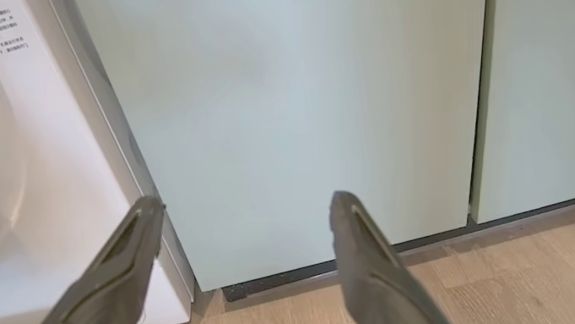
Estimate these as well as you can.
Prompt: distance from pixel <159, 171> to the white washing machine located at <40, 113>?
A: 145 mm B: 85 mm C: 246 mm D: 419 mm
Response: A

Prompt: distance from pixel <561, 244> to pixel <148, 179>?
A: 2842 mm B: 657 mm C: 5909 mm D: 1367 mm
Response: B

Prompt: distance from pixel <261, 52> to pixel <250, 280>?
A: 217 mm B: 356 mm
Response: B

Prompt: distance from pixel <63, 96> to pixel <430, 88>?
A: 3351 mm B: 829 mm C: 1667 mm D: 412 mm
Response: D

Prompt: From the viewpoint of this shot, is pixel <430, 88> under 830 mm away?
A: No B: Yes
Response: B

Prompt: The white washing machine located at <40, 113> and pixel <250, 280>: which of them is farther from the lens?
A: pixel <250, 280> B: the white washing machine located at <40, 113>
Response: A

Prompt: Is pixel <148, 179> less than 1000 mm out from the lens?
A: No B: Yes
Response: B

